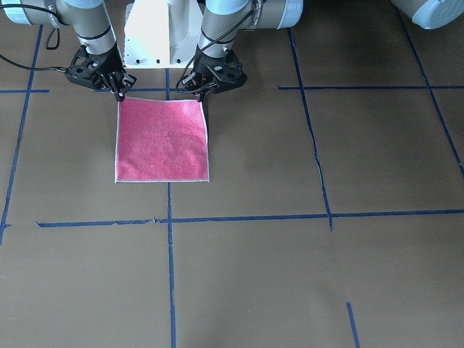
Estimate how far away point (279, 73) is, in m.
1.039
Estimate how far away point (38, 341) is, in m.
0.714
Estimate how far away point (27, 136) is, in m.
0.913
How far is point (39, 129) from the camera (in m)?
0.921
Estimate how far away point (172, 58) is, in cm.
101.0
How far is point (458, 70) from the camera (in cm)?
107.9
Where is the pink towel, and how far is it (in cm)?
(157, 141), 91.8 cm
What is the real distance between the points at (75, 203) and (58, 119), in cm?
25.5
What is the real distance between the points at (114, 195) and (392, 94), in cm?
86.9
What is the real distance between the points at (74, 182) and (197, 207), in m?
0.320
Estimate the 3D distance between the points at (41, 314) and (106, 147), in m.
0.428
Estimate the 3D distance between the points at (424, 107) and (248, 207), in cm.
64.1
